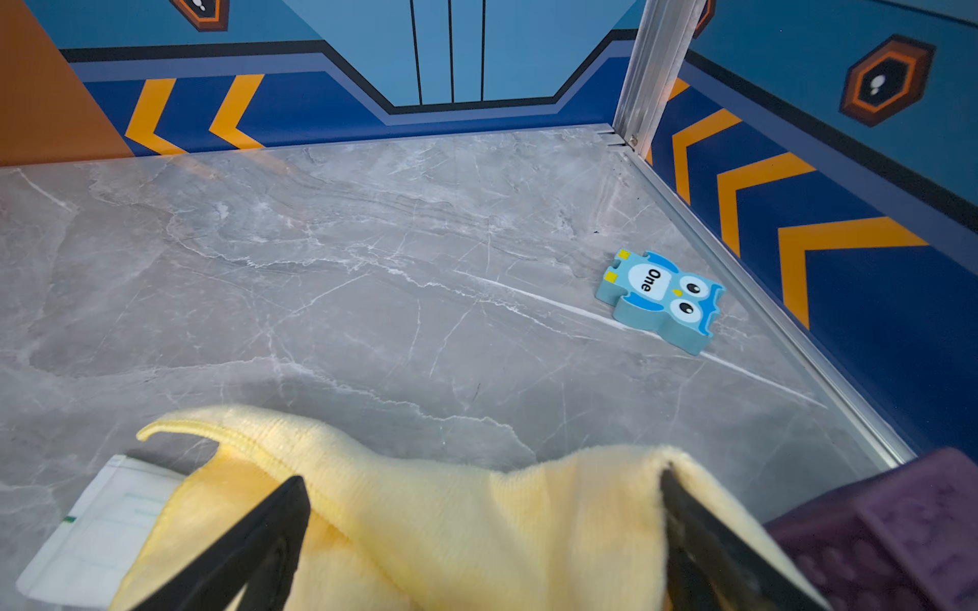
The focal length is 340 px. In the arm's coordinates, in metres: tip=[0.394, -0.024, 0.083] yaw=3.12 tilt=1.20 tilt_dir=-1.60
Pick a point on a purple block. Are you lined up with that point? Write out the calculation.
Purple block: at (881, 542)
Where the gripper would land, going straight down: (477, 545)
Gap right in the image: about 0.129 m
Gap up in the image: about -0.006 m
Image right, in the arm's axes = (cos(yaw), sin(yaw)) = (cos(3.12), sin(3.12)) = (-1.000, 0.022)
Image up, in the arm's axes = (-sin(yaw), cos(yaw)) = (-0.022, -1.000)
Move = gap right * image right + gap up * image up = 0.129 * (-1.000, 0.022) + (-0.006) * (-0.022, -1.000) = (-0.129, 0.009) m
New position = tip + move = (0.394, -0.024) + (-0.129, 0.009) = (0.265, -0.015) m
Length of the move = sqrt((-0.129)^2 + 0.009^2) = 0.129 m
Lined up (within 0.02 m)? 0.129 >= 0.02, so no
